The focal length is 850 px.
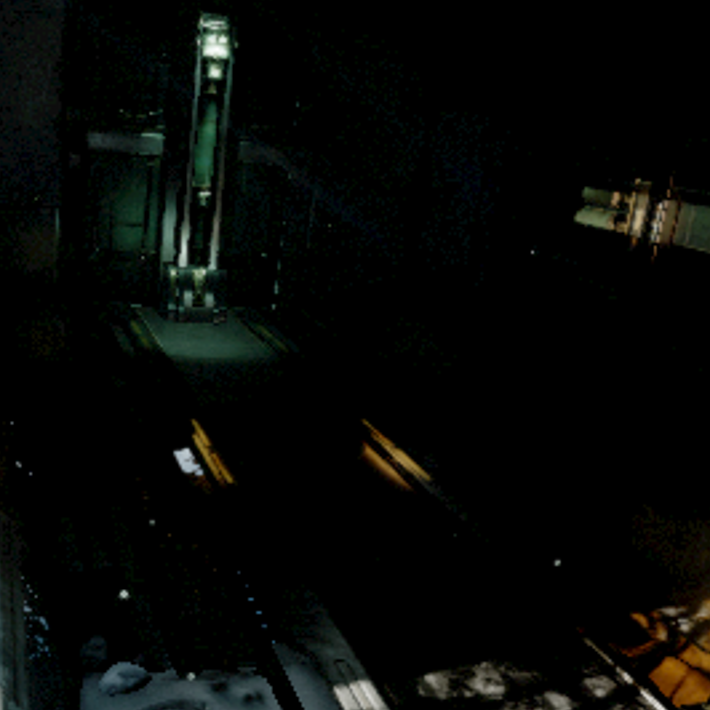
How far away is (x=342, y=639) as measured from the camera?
4923mm

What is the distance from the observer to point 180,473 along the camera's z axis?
6692 mm

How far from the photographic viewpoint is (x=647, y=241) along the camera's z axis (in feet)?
34.7

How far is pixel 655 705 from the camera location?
4965 mm

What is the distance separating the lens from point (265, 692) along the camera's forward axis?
14.3ft

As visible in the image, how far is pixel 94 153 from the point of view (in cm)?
1113
